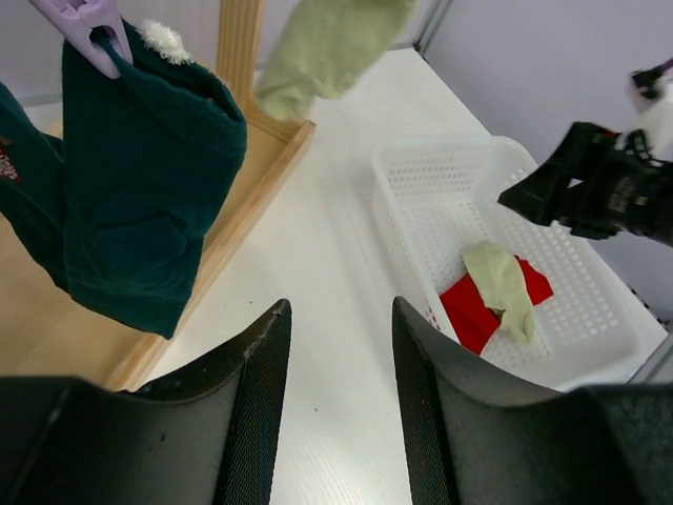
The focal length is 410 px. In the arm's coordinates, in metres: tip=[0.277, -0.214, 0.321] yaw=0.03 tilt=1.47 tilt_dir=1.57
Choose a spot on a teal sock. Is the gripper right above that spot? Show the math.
Teal sock: at (137, 200)
Where the gripper would land: (248, 442)
Offset right in the picture ~ -0.087 m
Offset up in the picture ~ 0.060 m
Picture right, in the arm's axes = (cos(yaw), sin(yaw)) = (cos(0.03), sin(0.03)) = (1.000, 0.030)
Picture up, in the arm's axes = (-sin(yaw), cos(yaw)) = (-0.030, 1.000)
Move = offset right * picture right + offset up * picture up = -0.087 * (1.000, 0.030) + 0.060 * (-0.030, 1.000) = (-0.089, 0.057) m
New position = tip + move = (0.277, -0.214) + (-0.089, 0.057) = (0.188, -0.157) m
Distance to move = sqrt((-0.089)**2 + 0.057**2) = 0.106 m
Lined up (within 0.02 m)? 0.106 >= 0.02, so no
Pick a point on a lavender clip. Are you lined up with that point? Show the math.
Lavender clip: at (88, 20)
Where the gripper would land: (248, 442)
Offset right in the picture ~ -0.103 m
Offset up in the picture ~ 0.083 m
Picture right, in the arm's axes = (cos(yaw), sin(yaw)) = (cos(0.03), sin(0.03)) = (1.000, 0.030)
Picture up, in the arm's axes = (-sin(yaw), cos(yaw)) = (-0.030, 1.000)
Move = offset right * picture right + offset up * picture up = -0.103 * (1.000, 0.030) + 0.083 * (-0.030, 1.000) = (-0.105, 0.080) m
New position = tip + move = (0.277, -0.214) + (-0.105, 0.080) = (0.172, -0.134) m
Distance to move = sqrt((-0.105)**2 + 0.080**2) = 0.132 m
Lined up (within 0.02 m)? 0.132 >= 0.02, so no
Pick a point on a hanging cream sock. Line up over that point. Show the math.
Hanging cream sock: at (326, 46)
Where the gripper would land: (248, 442)
Offset right in the picture ~ 0.000 m
Offset up in the picture ~ 0.232 m
Picture right, in the arm's axes = (cos(yaw), sin(yaw)) = (cos(0.03), sin(0.03)) = (1.000, 0.030)
Picture up, in the arm's axes = (-sin(yaw), cos(yaw)) = (-0.030, 1.000)
Move = offset right * picture right + offset up * picture up = 0.000 * (1.000, 0.030) + 0.232 * (-0.030, 1.000) = (-0.007, 0.232) m
New position = tip + move = (0.277, -0.214) + (-0.007, 0.232) = (0.270, 0.018) m
Distance to move = sqrt((-0.007)**2 + 0.232**2) = 0.232 m
Lined up to begin with (within 0.02 m)? 0.232 >= 0.02, so no
